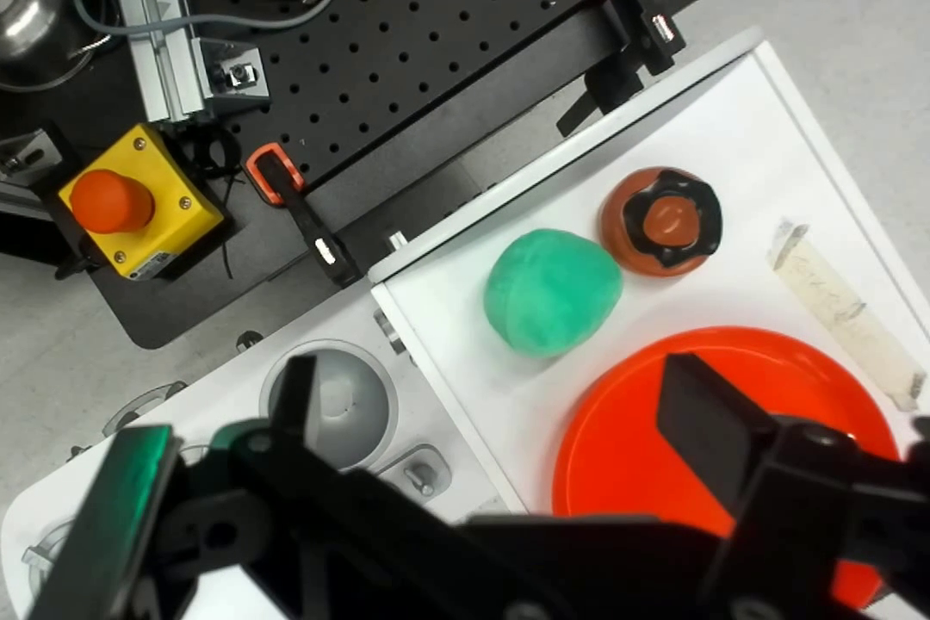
**How much jaw opening does the brown round toy require (millimeters)? Answer in a sentence.**
Measured across, the brown round toy comes to 61 millimetres.

**Can you tell me which is farther away, the red-orange plate or the green ball? Answer in a sentence.**
In this photo, of the red-orange plate and the green ball, the more distant one is the red-orange plate.

**Depth to the brown round toy, please. Measure in millimeters. Answer in a sentence.**
From the look of it, the brown round toy is 329 millimetres from the camera.

